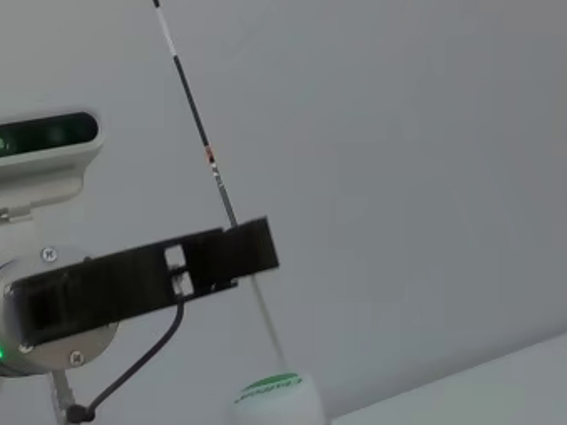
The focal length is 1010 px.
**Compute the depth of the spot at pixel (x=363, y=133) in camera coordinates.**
approximately 83.0 centimetres

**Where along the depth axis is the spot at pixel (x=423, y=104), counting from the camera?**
approximately 83.4 centimetres

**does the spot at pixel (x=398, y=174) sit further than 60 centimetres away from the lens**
yes

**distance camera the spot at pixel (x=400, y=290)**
approximately 84.6 centimetres

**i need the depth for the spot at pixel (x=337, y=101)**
approximately 82.4 centimetres

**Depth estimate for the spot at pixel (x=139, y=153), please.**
approximately 80.4 centimetres

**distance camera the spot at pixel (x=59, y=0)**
approximately 78.3 centimetres

